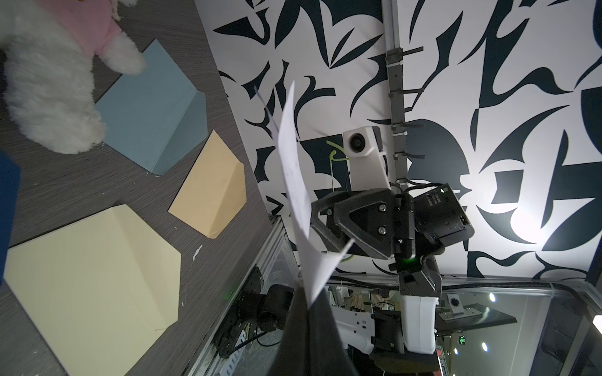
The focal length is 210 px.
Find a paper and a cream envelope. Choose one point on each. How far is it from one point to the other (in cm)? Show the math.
Paper: at (92, 278), depth ~ 28.3 cm
Cream envelope: at (210, 200), depth ~ 49.4 cm
Difference across the image ~ 10.2 cm
Depth difference = 49.4 - 28.3 = 21.1 cm
Distance = sqrt(difference across the image**2 + depth difference**2) = sqrt(10.2**2 + 21.1**2) = 23.4 cm
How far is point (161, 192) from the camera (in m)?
0.385
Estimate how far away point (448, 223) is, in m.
0.252
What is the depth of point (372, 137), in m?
0.241
